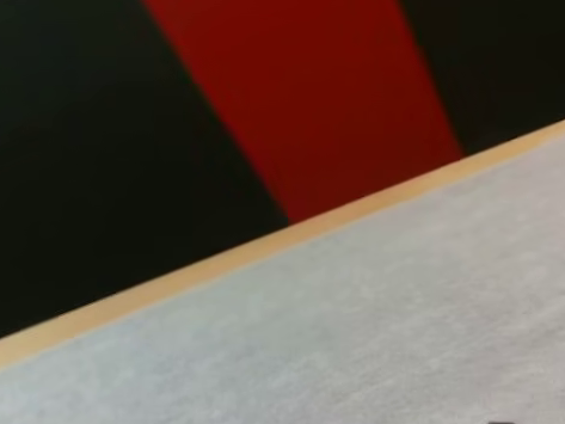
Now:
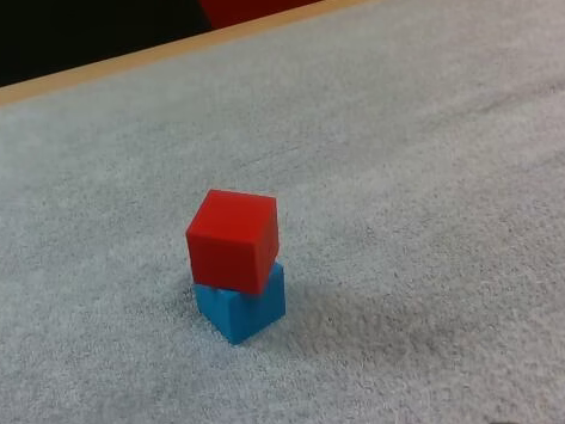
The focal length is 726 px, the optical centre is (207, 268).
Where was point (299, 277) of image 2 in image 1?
out of view
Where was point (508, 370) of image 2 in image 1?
out of view
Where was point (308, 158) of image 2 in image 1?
[405, 390]
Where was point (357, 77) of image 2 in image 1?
[438, 285]
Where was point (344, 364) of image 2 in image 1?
out of view
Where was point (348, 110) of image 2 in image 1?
[435, 327]
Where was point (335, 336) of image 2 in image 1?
out of view
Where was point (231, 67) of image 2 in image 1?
[308, 275]
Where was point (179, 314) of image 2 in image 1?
out of view
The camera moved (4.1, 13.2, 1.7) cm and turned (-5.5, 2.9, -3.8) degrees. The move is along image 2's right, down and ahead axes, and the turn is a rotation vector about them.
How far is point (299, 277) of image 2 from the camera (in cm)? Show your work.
Match in image 1: out of view, so can't triangulate
Estimated depth ≈ 46.3 cm
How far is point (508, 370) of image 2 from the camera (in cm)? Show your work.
Match in image 1: out of view, so can't triangulate
Estimated depth ≈ 39.4 cm
